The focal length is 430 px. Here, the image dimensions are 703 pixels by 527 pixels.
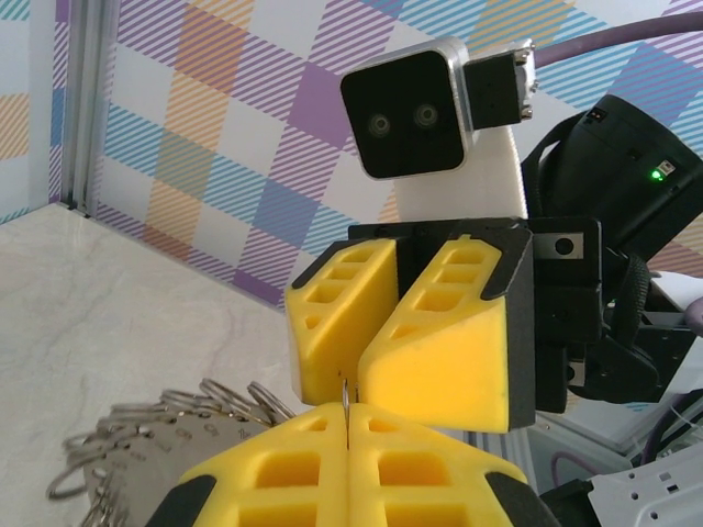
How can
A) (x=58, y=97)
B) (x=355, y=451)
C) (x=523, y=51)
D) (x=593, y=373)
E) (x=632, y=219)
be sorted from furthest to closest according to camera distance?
1. (x=58, y=97)
2. (x=593, y=373)
3. (x=632, y=219)
4. (x=523, y=51)
5. (x=355, y=451)

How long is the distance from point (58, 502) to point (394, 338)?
408 millimetres

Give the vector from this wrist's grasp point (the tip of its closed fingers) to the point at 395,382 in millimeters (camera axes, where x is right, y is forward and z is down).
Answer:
(10, 3, -9)

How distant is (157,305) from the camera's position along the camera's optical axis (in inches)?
22.88

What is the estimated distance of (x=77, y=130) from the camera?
647mm

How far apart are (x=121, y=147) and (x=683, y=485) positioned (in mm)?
801

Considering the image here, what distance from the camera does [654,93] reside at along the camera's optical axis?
503 mm

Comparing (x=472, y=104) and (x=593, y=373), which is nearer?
(x=472, y=104)

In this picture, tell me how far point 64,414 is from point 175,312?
0.622ft

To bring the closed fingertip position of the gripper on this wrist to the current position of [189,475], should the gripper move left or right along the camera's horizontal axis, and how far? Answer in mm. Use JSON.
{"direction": "left", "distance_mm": 24}

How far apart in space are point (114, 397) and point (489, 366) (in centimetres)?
46.5

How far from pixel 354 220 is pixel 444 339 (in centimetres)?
56.3

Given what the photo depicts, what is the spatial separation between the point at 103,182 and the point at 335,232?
1.314ft

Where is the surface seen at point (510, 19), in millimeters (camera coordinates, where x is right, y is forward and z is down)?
(192, 497, -286)

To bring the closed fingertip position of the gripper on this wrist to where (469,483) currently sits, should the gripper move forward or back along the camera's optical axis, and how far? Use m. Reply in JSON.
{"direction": "back", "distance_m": 0.032}

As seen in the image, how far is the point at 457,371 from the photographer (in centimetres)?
9.9

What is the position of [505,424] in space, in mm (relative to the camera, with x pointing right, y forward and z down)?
(38, 103, 38)

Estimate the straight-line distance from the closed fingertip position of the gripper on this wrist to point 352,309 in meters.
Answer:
0.038

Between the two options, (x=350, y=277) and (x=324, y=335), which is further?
(x=350, y=277)

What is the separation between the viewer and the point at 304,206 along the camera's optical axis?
0.661m

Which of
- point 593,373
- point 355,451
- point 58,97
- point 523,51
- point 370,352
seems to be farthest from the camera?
point 58,97

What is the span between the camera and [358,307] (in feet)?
0.414

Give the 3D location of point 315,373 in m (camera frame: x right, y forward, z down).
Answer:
(-0.007, 0.106, 0.027)

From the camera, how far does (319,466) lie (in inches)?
2.73

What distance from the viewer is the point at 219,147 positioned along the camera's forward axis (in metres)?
0.645

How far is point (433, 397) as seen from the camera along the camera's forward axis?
0.321 ft

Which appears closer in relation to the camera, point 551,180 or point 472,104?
point 472,104
